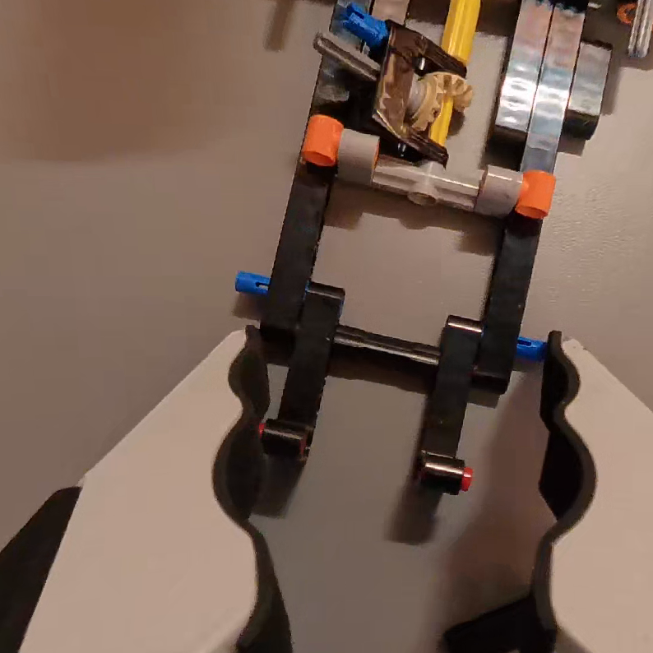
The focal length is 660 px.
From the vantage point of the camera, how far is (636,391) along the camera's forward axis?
146 millimetres

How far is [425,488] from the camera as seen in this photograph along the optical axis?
0.451 feet

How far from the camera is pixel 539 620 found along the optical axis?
0.068m

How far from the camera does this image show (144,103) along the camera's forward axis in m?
0.173

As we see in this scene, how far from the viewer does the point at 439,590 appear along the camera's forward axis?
142 mm
